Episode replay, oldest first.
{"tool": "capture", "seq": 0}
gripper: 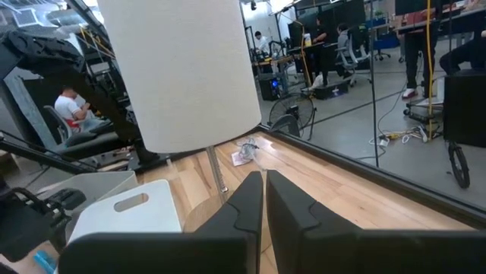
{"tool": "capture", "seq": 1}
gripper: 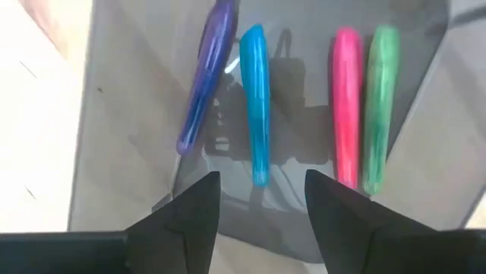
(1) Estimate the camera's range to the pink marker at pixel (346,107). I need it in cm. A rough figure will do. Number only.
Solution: 13
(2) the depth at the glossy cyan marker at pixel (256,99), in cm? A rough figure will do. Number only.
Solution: 13
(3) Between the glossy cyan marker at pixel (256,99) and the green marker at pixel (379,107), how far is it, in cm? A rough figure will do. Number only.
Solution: 7
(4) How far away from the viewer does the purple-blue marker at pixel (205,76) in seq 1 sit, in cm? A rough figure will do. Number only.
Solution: 14
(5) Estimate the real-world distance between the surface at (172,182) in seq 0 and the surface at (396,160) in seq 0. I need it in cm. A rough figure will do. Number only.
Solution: 219
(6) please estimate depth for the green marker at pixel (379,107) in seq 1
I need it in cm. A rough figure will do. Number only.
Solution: 13
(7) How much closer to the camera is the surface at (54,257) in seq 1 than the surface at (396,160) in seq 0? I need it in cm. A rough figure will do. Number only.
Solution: 213
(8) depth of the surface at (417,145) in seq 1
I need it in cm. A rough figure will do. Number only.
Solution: 14
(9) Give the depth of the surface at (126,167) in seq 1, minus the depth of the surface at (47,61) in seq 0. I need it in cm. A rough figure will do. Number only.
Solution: -28
